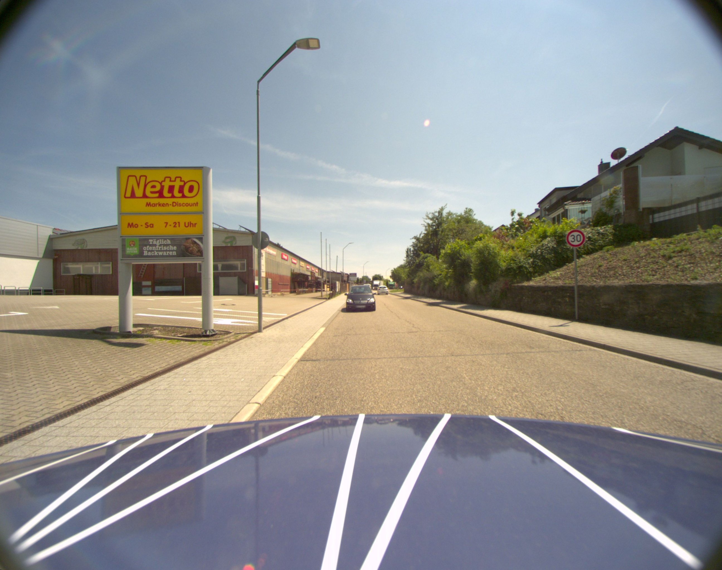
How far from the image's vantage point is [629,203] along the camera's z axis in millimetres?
12698

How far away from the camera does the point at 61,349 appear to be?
18.4 ft

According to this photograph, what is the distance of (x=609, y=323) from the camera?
24.5 feet

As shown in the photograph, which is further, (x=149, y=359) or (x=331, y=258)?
(x=331, y=258)

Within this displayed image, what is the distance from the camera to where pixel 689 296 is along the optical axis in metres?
5.61

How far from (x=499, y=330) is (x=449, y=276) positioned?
542 inches

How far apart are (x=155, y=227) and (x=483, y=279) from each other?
14603mm

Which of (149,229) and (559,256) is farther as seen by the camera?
(559,256)

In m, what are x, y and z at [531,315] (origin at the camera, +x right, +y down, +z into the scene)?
(7.21, 1.17, 10.83)

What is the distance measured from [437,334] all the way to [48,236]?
39207mm

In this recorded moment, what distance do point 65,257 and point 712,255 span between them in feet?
148

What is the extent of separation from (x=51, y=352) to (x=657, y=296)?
13775 millimetres

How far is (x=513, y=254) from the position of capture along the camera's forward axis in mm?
13190

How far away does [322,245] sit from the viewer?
27.4 metres

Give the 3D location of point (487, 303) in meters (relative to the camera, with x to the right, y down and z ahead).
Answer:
(7.15, 0.90, 14.47)

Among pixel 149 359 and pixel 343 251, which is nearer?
pixel 149 359

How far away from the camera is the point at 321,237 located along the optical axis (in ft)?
89.7

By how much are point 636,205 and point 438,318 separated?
37.4 ft

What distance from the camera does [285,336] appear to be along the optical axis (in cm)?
829

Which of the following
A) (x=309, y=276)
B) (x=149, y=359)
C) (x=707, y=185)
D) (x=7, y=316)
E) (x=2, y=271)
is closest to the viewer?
(x=149, y=359)

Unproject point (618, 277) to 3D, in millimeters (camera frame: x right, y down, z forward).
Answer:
(8656, -351, 8563)

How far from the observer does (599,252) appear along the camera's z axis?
12269 millimetres

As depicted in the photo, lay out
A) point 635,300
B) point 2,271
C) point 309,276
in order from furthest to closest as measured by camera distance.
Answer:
point 309,276 → point 2,271 → point 635,300
